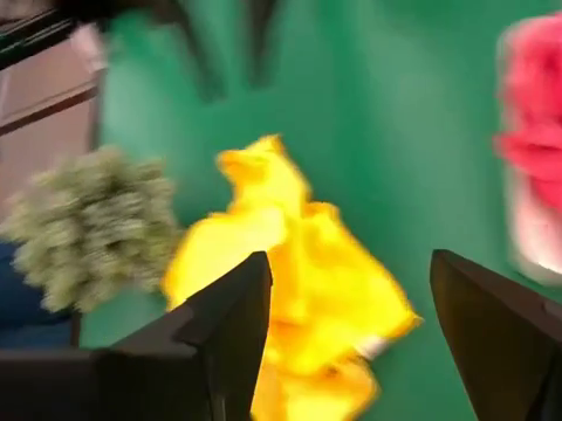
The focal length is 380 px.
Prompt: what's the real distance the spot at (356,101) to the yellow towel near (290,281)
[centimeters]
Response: 21 centimeters

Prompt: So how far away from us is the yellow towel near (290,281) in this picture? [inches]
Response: 13 inches

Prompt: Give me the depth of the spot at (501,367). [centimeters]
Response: 7 centimeters

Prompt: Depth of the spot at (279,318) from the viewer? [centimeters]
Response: 31 centimeters

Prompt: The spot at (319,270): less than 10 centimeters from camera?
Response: no

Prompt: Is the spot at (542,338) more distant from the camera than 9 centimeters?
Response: no

